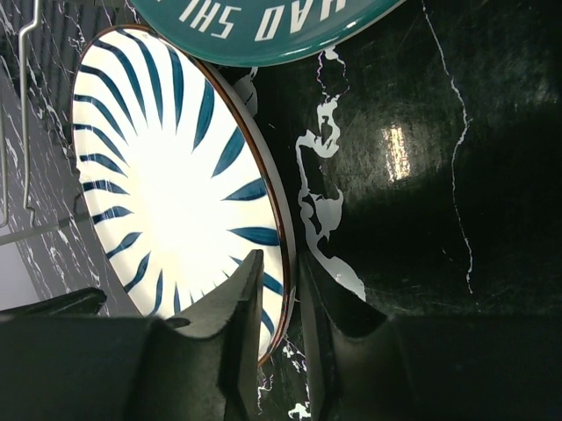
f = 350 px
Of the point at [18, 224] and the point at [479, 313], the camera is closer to the point at [479, 313].
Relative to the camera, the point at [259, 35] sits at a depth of 11.1 centimeters.
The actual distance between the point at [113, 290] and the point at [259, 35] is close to 32.3 centimeters.
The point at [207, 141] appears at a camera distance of 16.7 centimeters.
